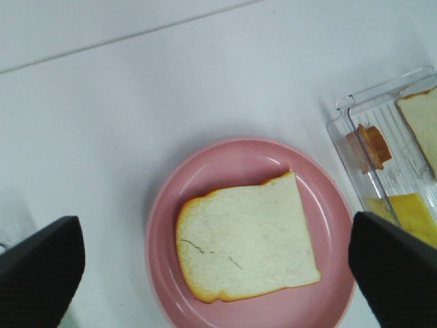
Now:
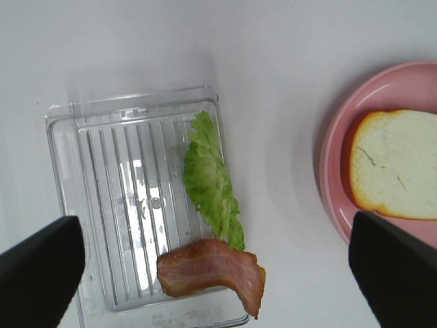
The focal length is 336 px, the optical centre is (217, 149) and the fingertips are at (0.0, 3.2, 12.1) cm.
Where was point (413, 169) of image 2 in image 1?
[243, 245]
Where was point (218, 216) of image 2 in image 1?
out of view
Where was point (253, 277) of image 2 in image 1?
out of view
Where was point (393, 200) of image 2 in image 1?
[231, 283]
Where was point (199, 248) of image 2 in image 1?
out of view
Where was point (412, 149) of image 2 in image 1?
[236, 225]
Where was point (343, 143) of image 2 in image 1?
[171, 237]
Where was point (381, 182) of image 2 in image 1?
[214, 268]
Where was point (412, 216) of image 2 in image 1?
[255, 294]
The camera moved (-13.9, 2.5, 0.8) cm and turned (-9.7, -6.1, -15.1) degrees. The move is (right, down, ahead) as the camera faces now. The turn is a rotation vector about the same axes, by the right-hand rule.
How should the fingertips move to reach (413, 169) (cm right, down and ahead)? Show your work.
In image 1: (243, 245)
Lens distortion: small
Corrected for the turn = (243, 245) rotated by (9.7, 6.1, 15.1) degrees = (259, 195)
Disparity in x = 259 − 413 = -154 px
Pixels from centre = 259 − 217 = 42 px
Depth = (focal length × move right − pixels from centre × move ahead) / disparity = (336 × (-13.9) − 42 × 0.8) / (-154) = (-4670.4 − 33.6) / (-154) = -4704 / (-154) = 30.5 cm
Right of the camera ≈ 17.6 cm
Down from the camera ≈ 1.9 cm
Offset = (right, down, depth) − fingertips = (17.6, 1.9, 30.5) − (0.0, 3.2, 12.1) = (17.6, -1.3, 18.4) cm
Would closing now pinch that exact spot? no
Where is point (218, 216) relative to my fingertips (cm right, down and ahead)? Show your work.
In image 1: out of view, so can't triangulate
Depth by eye ≈ 29.6 cm
Right of the camera = (x − centre x) × depth / focal length = (218 − 217) × 29.6 / 336 = 0.1 cm
Down from the camera = (y − centre y) × depth / focal length = (216 − 149) × 29.6 / 336 = 5.9 cm
Offset = (right, down, depth) − fingertips = (0.1, 5.9, 29.6) − (0.0, 3.2, 12.1) = (0.1, 2.7, 17.5) cm
Would closing now pinch that exact spot? no
